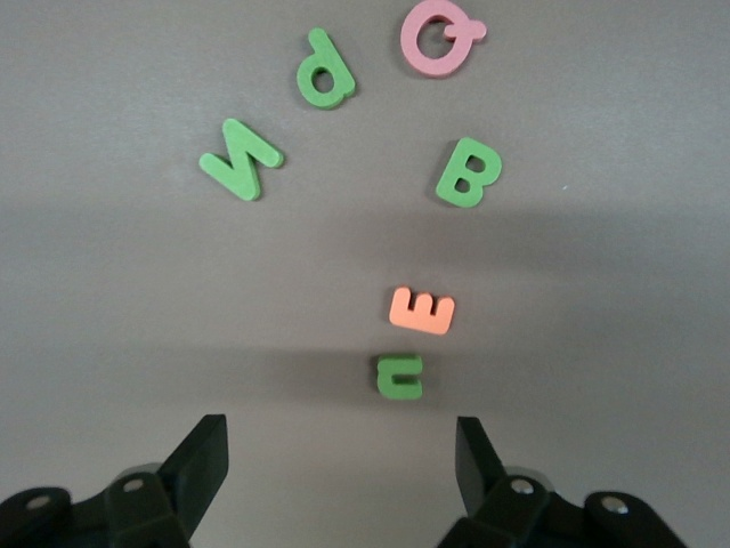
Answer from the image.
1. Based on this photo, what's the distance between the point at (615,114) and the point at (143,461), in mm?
Close to 321 mm.
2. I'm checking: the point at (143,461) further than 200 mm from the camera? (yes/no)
Yes
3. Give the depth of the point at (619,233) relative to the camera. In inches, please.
9.0 in, roughly.
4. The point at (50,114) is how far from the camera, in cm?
21.8 cm or so.
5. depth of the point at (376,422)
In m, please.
That's 0.253 m.
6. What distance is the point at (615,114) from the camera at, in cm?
Somewhere near 21.5 cm.
